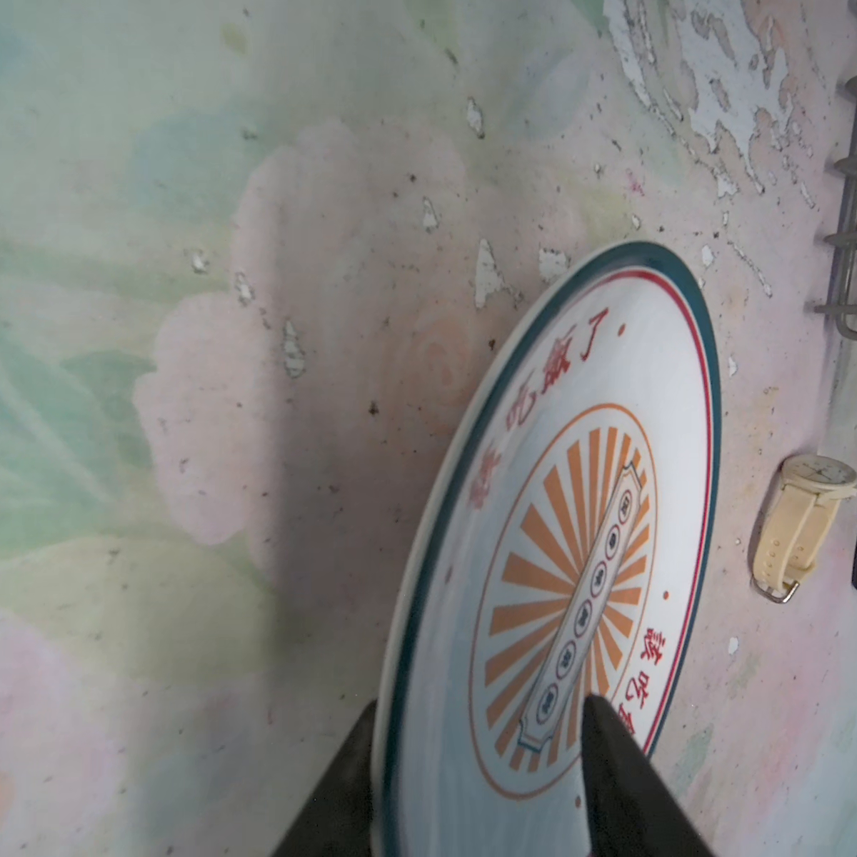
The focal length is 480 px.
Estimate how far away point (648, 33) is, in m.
0.15
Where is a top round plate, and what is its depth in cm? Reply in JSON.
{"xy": [549, 596], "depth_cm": 12.7}
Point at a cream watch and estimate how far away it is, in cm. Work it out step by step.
Location: (815, 480)
Edge pixels: (757, 587), (831, 459)
Apparent size = sqrt((831 - 757)^2 + (587 - 459)^2) = 148 px
Actual size ≈ 7.4 cm
Distance = focal length * actual size / apparent size = 480 * 7.4 / 148 = 24.0 cm
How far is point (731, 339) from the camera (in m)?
0.21
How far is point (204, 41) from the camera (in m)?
0.09
